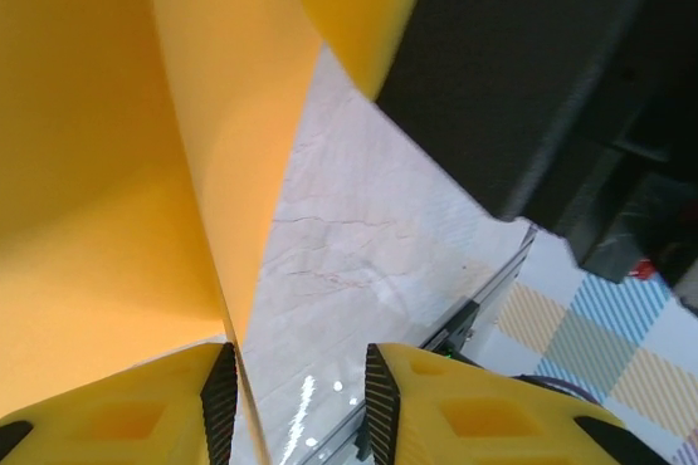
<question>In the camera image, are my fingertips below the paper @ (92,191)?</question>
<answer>yes</answer>
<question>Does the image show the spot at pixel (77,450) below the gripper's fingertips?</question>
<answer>yes</answer>
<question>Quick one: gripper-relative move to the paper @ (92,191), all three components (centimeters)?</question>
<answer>left: 4.5 cm, up: 2.3 cm, forward: 2.7 cm</answer>
